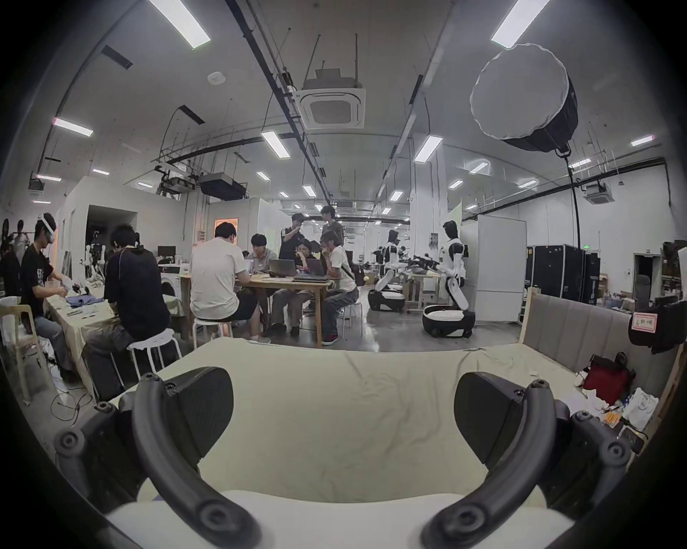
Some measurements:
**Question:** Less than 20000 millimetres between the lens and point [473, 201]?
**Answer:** Yes.

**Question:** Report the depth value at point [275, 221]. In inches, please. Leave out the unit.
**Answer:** 291.4

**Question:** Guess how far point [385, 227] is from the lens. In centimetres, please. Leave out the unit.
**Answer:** 805.5

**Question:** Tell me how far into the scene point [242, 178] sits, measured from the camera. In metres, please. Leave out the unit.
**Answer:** 6.547

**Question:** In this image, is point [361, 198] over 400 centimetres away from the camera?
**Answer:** Yes.

